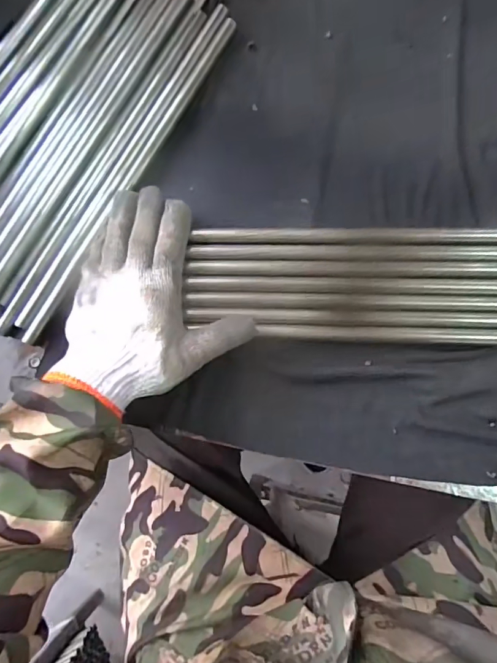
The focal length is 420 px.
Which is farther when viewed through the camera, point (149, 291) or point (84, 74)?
point (84, 74)

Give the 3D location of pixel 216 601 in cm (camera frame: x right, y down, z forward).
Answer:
(-3.4, 28.7, 45.0)

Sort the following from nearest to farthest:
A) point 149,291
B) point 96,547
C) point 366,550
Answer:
point 149,291, point 366,550, point 96,547

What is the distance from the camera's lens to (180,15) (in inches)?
15.59

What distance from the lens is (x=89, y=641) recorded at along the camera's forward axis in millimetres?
819

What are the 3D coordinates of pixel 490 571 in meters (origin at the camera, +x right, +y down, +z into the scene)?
(0.243, 0.241, 0.424)

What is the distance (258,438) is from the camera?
36.1 cm

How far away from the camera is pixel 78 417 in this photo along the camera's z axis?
278mm

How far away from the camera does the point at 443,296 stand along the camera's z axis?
367 millimetres

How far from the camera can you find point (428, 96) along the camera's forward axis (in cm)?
38.3

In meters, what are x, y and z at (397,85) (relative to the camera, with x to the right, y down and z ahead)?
(0.136, -0.226, 0.387)

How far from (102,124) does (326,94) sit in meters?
0.210

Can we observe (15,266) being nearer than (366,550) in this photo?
Yes

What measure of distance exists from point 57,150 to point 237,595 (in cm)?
47.9

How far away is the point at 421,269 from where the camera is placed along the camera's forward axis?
0.372m

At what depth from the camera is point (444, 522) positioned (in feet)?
1.397

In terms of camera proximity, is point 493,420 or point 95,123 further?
point 95,123

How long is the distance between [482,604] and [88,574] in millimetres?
943

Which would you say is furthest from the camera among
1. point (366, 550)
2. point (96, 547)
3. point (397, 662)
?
point (96, 547)

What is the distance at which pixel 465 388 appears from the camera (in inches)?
14.03

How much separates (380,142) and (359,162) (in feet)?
0.083

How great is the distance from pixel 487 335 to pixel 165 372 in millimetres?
270

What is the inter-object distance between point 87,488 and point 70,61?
0.377 m
